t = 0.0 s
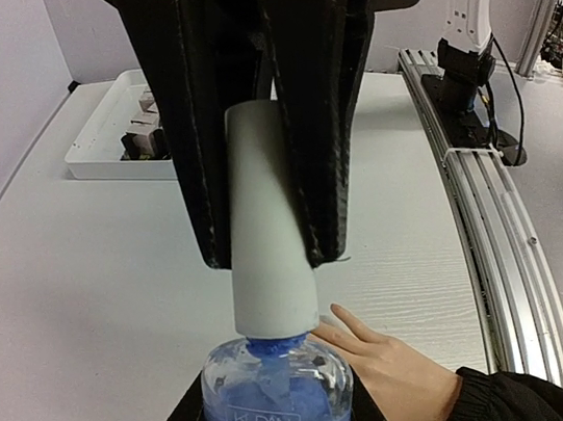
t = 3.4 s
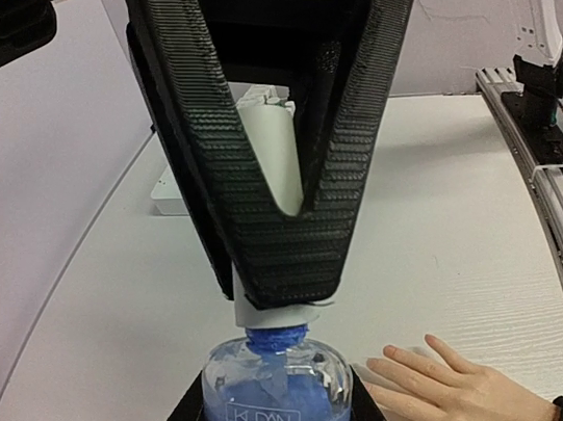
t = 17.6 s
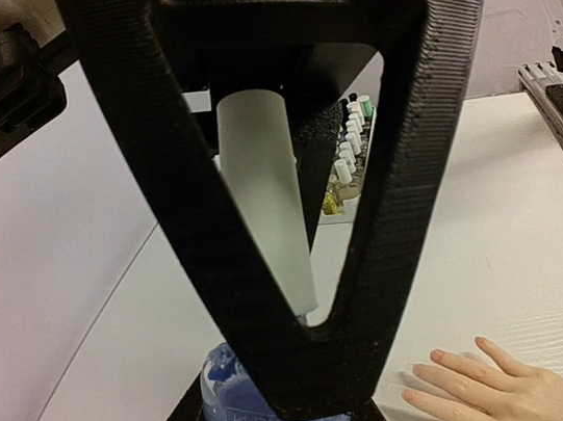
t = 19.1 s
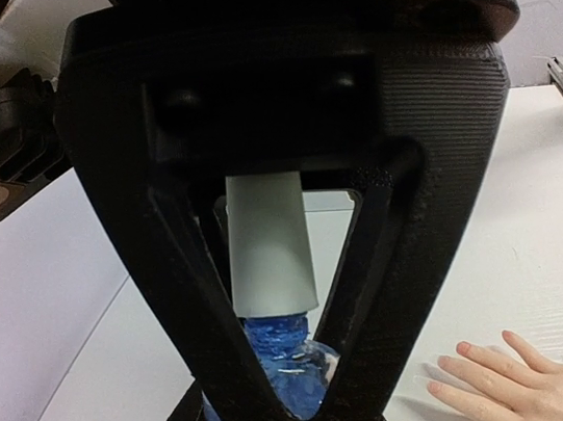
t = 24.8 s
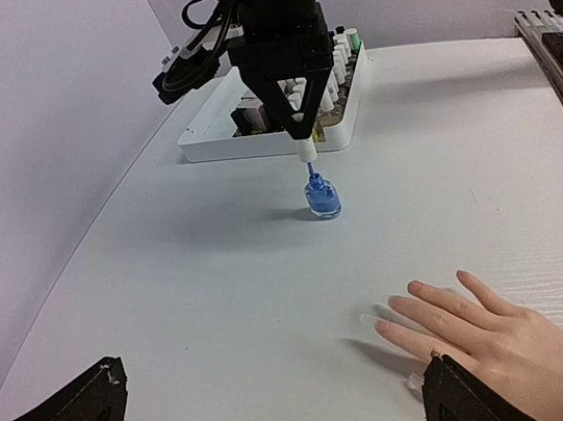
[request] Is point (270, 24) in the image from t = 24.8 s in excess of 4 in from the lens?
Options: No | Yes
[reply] Yes
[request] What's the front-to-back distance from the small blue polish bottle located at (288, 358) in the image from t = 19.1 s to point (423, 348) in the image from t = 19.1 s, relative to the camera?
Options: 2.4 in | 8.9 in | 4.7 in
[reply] 8.9 in
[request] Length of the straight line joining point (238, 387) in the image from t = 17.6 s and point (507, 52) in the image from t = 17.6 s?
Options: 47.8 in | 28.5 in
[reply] 28.5 in
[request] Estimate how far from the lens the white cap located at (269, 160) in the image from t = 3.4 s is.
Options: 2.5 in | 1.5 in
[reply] 2.5 in
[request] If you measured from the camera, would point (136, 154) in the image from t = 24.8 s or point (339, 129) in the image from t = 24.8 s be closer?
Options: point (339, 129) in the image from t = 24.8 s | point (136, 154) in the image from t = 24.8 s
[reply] point (339, 129) in the image from t = 24.8 s
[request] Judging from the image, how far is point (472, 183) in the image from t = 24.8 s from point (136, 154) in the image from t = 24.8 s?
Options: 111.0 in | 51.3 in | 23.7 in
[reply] 23.7 in
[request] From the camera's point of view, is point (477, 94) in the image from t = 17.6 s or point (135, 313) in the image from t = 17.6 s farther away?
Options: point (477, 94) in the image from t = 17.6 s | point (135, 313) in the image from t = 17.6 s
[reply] point (477, 94) in the image from t = 17.6 s
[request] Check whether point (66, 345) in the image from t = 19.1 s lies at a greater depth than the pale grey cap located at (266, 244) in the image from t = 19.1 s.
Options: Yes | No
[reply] Yes
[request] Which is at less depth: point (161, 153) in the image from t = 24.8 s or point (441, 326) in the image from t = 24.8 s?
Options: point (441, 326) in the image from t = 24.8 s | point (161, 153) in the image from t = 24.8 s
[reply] point (441, 326) in the image from t = 24.8 s
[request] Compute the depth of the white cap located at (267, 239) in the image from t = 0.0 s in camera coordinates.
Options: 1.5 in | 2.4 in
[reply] 2.4 in
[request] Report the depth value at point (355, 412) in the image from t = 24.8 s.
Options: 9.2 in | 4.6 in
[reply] 9.2 in
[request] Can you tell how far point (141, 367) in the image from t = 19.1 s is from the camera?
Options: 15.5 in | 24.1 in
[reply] 15.5 in
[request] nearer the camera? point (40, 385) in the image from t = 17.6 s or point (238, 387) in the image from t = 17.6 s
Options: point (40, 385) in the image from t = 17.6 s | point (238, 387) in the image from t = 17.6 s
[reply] point (238, 387) in the image from t = 17.6 s
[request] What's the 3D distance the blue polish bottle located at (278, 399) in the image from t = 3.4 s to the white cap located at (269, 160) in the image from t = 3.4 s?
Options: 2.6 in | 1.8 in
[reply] 1.8 in
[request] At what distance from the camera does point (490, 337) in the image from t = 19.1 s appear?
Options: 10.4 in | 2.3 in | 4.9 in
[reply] 10.4 in
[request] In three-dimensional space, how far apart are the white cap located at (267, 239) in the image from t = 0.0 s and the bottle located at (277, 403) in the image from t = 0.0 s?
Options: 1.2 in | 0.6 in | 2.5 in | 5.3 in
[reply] 1.2 in
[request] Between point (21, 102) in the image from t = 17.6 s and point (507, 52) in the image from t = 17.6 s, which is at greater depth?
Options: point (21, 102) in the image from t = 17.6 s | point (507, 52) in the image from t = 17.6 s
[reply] point (507, 52) in the image from t = 17.6 s
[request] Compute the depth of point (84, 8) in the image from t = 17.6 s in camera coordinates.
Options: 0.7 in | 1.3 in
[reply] 1.3 in
